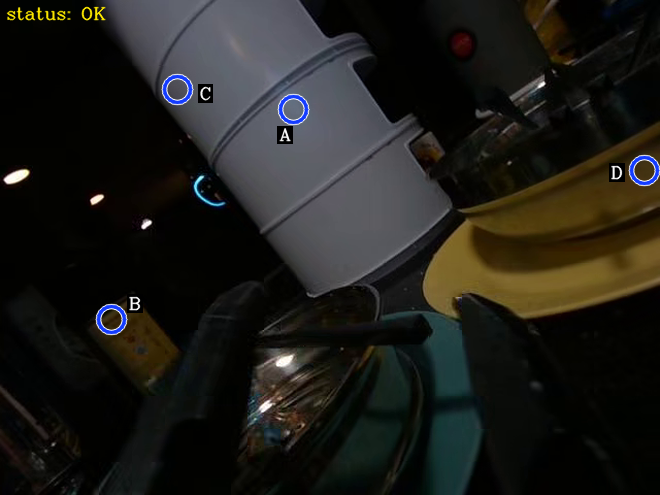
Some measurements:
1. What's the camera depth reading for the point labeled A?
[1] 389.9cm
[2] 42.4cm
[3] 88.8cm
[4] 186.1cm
2
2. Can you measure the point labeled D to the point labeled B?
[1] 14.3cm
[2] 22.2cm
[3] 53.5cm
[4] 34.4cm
3
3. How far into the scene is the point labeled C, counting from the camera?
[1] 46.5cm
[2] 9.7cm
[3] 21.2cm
1
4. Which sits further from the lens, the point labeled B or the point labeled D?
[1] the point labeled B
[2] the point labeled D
1
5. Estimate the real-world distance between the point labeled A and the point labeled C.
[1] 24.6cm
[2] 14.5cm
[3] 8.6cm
2
